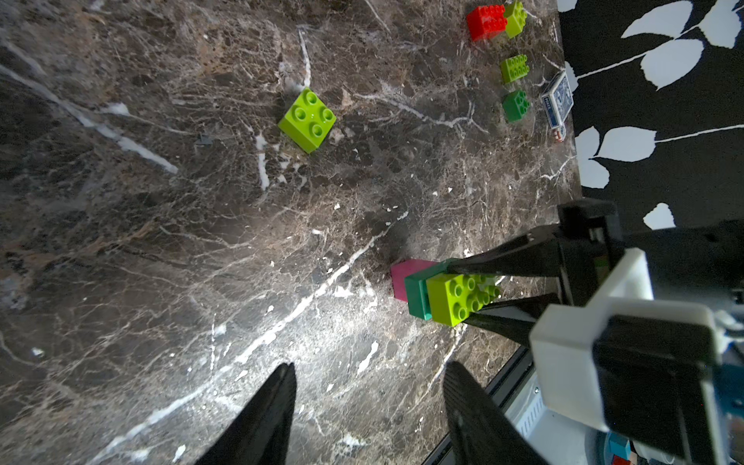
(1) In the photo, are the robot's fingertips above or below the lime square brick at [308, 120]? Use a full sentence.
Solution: In the photo, the robot's fingertips are below the lime square brick at [308, 120].
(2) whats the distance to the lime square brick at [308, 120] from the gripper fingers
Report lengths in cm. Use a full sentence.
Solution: Distance from the claw tips to the lime square brick at [308, 120] is estimated at 17 centimetres.
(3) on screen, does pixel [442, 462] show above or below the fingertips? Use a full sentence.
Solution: In the image, pixel [442, 462] is below the fingertips.
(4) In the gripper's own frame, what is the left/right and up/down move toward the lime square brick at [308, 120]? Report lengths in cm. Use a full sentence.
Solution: The alignment correction needed for the lime square brick at [308, 120] in gripper coordinates is 4 centimetres left and 7 centimetres up.
